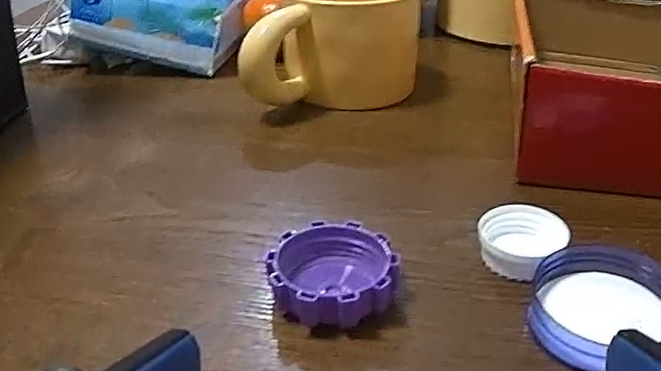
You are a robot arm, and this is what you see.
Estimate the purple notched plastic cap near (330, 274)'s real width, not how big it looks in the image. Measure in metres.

0.053 m

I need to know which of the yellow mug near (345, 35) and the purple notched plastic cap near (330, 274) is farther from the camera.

the yellow mug

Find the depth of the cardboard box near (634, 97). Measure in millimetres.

320 mm

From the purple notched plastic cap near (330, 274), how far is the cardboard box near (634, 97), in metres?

0.181 m

